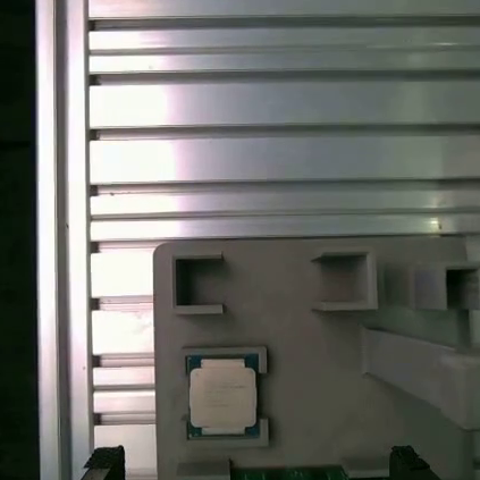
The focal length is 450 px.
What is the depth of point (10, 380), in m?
1.134
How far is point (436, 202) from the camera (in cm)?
32.0
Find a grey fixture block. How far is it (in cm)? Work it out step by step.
Position in the image: (448, 284)
Edge pixels: (435, 262), (436, 308)
Span in pixels = √((436 - 435)² + (308 - 262)²) = 46 px
Real span ≈ 2.9 cm
Depth = focal length × real span / span in pixels = 450 × 2.9 / 46 = 28.4 cm
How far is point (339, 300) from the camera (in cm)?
31.1
